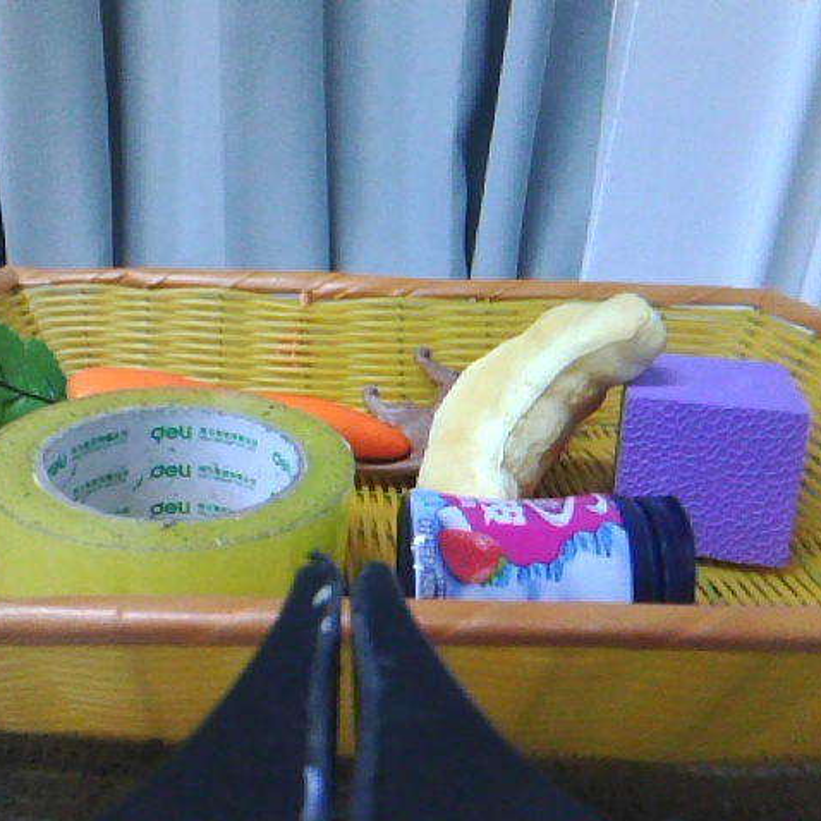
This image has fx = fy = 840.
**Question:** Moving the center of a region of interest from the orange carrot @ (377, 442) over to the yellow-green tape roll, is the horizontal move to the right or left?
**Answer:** Left.

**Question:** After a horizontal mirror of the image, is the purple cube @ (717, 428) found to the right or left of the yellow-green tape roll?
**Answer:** Left.

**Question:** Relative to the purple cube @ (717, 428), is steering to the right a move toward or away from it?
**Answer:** Toward.

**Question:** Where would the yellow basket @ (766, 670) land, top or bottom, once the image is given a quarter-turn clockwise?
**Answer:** Bottom.

